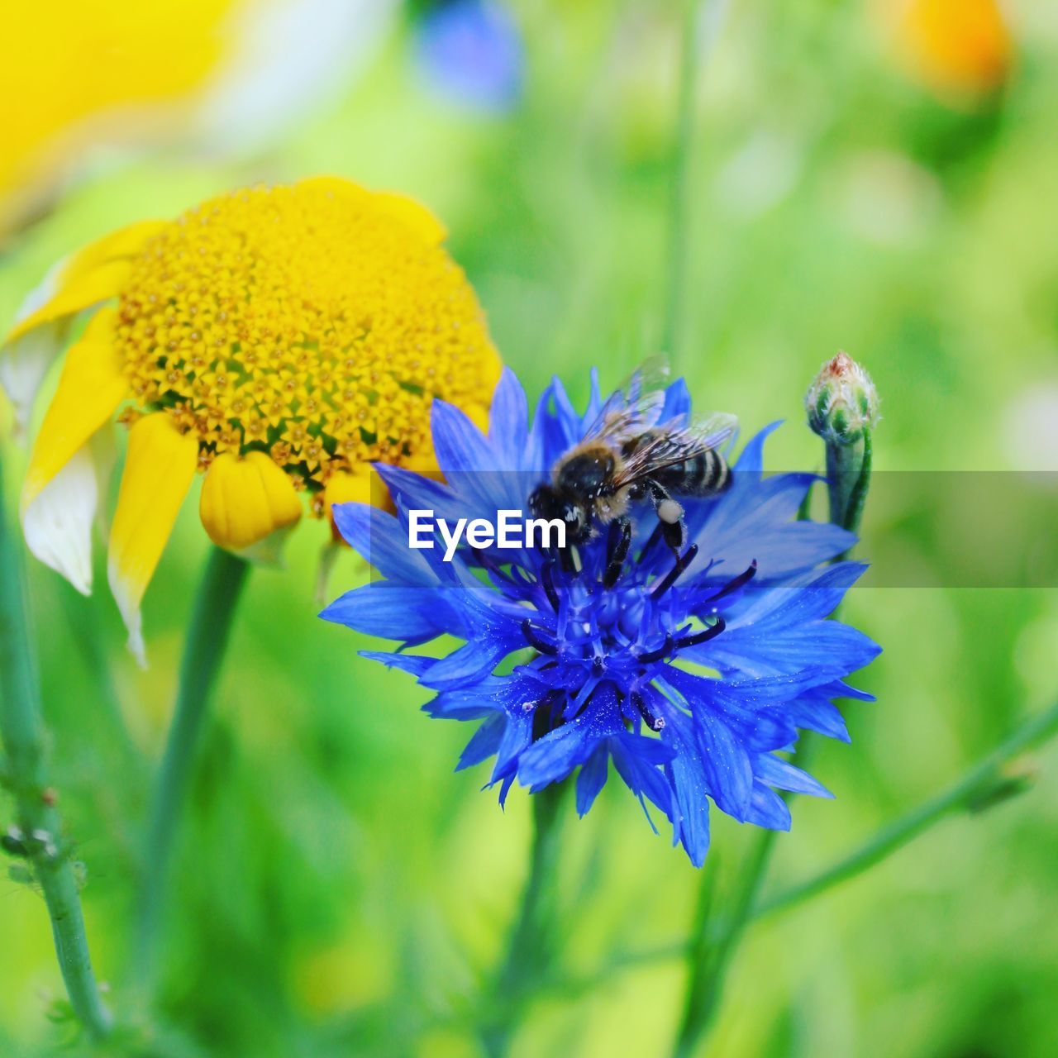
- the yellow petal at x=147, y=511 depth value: 12.0 cm
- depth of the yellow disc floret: 12.3 cm
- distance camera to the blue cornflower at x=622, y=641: 12.2 cm
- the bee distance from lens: 12.9 cm
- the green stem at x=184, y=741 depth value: 13.2 cm
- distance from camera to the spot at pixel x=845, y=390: 11.3 cm
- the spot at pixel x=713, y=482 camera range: 12.9 cm
